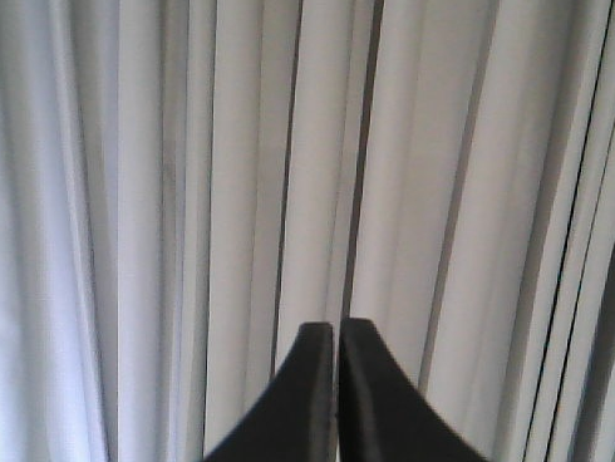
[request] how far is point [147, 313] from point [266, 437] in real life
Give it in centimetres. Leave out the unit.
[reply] 92.1
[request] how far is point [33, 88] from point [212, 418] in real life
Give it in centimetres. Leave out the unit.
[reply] 55.4
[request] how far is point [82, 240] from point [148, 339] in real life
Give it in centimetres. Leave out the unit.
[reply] 18.4
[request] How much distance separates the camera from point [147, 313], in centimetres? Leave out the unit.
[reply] 96.4
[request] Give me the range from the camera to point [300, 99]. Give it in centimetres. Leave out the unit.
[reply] 86.0
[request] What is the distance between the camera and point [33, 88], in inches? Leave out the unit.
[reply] 33.4
